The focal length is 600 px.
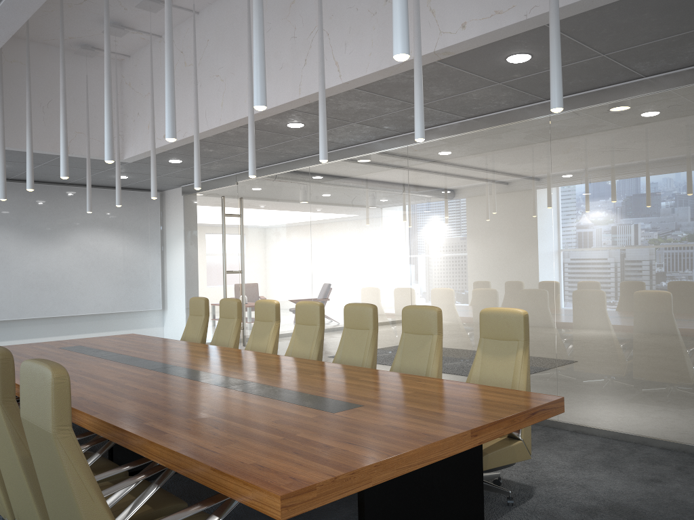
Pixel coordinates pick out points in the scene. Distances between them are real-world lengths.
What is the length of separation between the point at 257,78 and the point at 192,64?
4.92m

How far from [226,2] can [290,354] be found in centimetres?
416

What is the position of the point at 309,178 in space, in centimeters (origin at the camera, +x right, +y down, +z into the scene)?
(-58, -127, 933)

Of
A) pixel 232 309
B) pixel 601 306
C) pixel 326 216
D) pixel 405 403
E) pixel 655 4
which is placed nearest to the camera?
pixel 405 403

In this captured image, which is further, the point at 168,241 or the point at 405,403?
the point at 168,241

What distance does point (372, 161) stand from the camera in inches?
328

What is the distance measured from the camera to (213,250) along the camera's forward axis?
1138cm

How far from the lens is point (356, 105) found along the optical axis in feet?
21.1

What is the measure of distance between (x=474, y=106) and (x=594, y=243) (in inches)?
76.7

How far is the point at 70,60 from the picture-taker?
28.4ft

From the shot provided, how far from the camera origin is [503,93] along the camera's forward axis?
20.1ft

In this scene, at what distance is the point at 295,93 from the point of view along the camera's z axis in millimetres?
6114

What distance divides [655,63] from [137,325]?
10.6 meters

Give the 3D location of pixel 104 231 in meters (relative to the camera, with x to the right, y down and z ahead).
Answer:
(-4.81, -0.56, 11.90)

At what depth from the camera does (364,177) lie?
8456mm

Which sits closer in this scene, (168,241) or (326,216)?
(326,216)

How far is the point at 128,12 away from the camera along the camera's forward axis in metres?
7.44

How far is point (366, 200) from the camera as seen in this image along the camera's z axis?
27.7 ft

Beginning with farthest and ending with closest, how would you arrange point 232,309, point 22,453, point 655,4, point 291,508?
point 232,309 → point 655,4 → point 22,453 → point 291,508

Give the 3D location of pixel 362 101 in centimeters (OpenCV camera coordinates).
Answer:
(17, -166, 630)

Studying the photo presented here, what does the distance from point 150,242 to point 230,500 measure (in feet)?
34.4

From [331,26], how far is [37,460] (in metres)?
4.54

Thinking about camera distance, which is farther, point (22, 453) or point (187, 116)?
point (187, 116)
